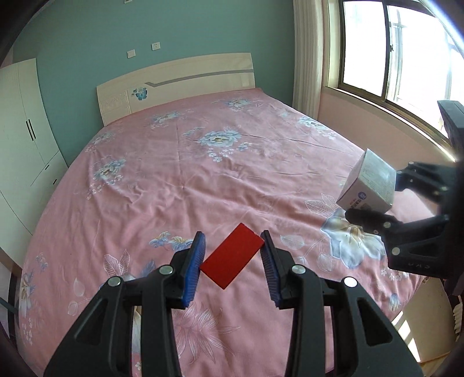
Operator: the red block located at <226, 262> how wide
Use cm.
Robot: 1.9
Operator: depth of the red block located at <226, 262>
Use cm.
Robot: 9.6
